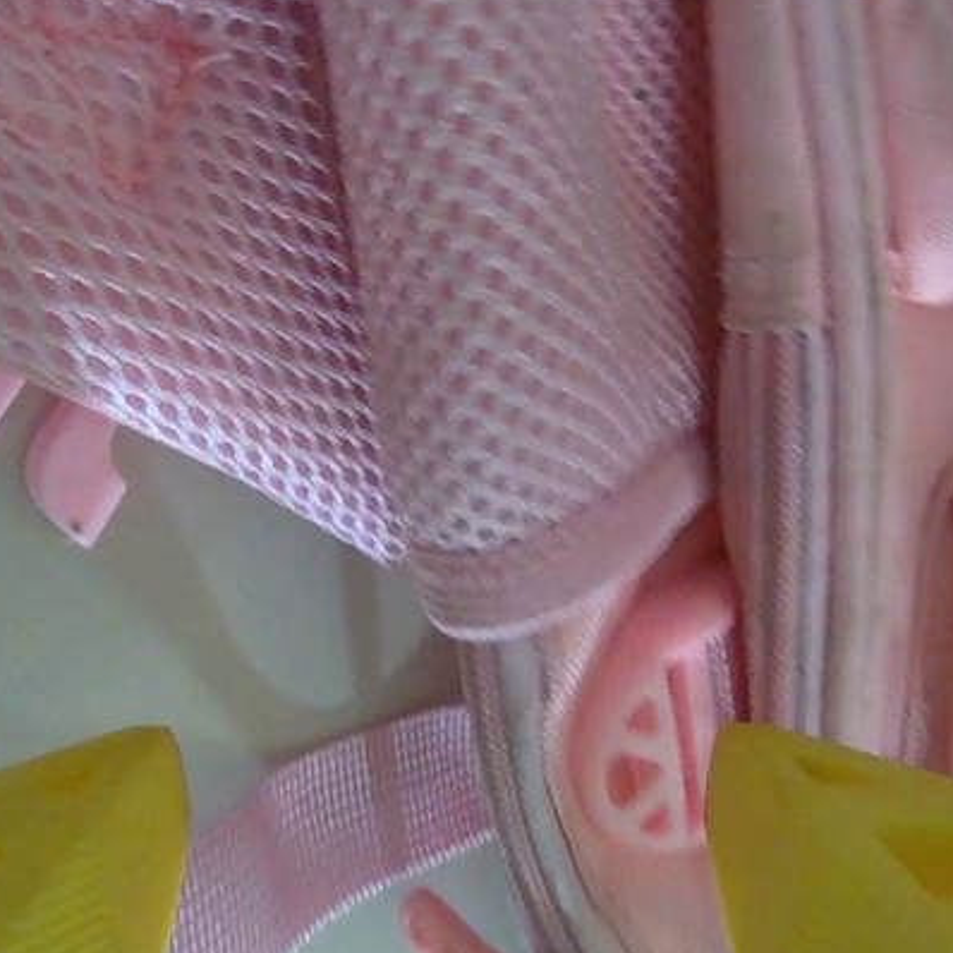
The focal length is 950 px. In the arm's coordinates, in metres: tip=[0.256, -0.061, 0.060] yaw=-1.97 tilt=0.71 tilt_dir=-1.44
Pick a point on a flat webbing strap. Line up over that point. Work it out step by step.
Flat webbing strap: pixel (336, 834)
Where the gripper would land: (265, 659)
Offset right in the picture ≈ 0.011 m
Offset up in the picture ≈ -0.030 m
Picture right, in the arm's axes = (cos(yaw), sin(yaw)) = (cos(-1.97), sin(-1.97)) = (-0.389, -0.921)
Picture up, in the arm's axes = (-sin(yaw), cos(yaw)) = (0.921, -0.389)
Move = offset right · picture right + offset up · picture up = 0.011 · (-0.389, -0.921) + (-0.030) · (0.921, -0.389) = (-0.032, 0.002) m
Target = tip + move = (0.256, -0.061) + (-0.032, 0.002) = (0.224, -0.059) m
Distance to move = √((-0.032)² + 0.002²) = 0.032 m
Already lined up (within 0.02 m)? 0.032 ≥ 0.02, so no
